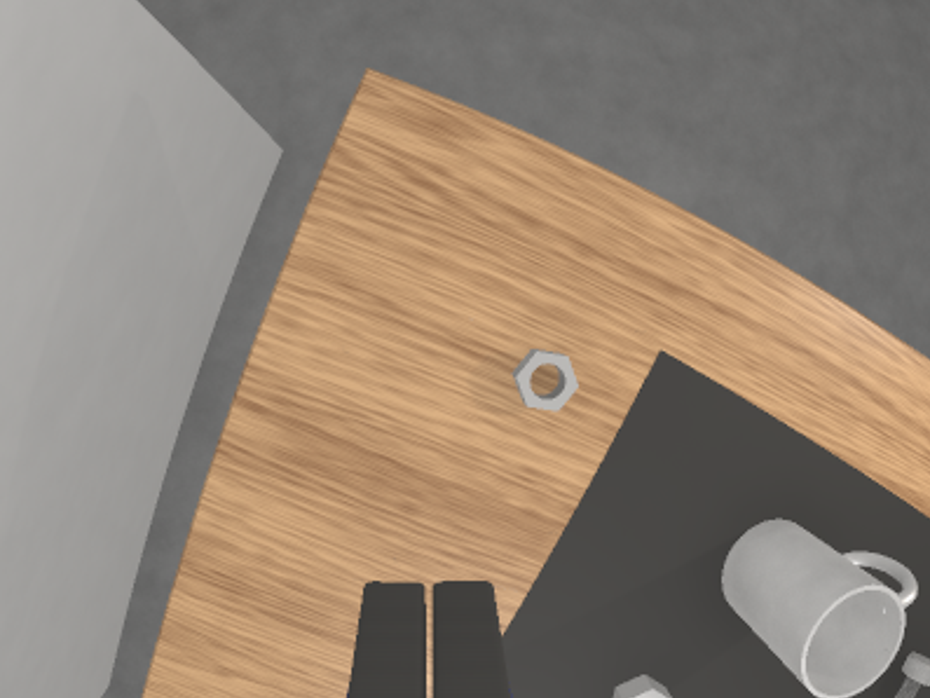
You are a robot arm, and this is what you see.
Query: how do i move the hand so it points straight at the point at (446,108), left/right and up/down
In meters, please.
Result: 0.011 m to the right and 0.113 m up
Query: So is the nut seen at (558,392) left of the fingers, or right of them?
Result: right
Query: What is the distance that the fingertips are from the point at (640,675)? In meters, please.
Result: 0.412 m
